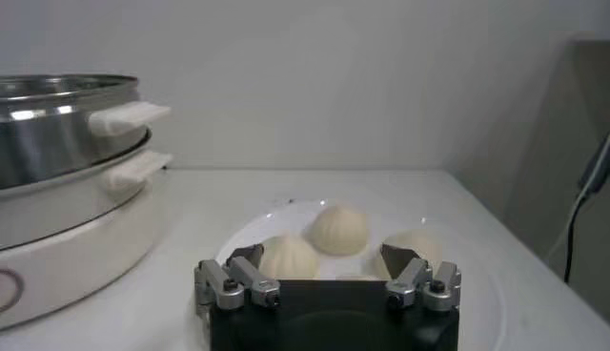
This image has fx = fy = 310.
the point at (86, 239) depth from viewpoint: 31.1 cm
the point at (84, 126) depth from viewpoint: 29.2 cm
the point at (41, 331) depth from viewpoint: 31.5 cm
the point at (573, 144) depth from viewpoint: 62.9 cm
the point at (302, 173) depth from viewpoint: 67.2 cm
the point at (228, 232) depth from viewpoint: 49.9 cm
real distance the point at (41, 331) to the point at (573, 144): 89.6 cm
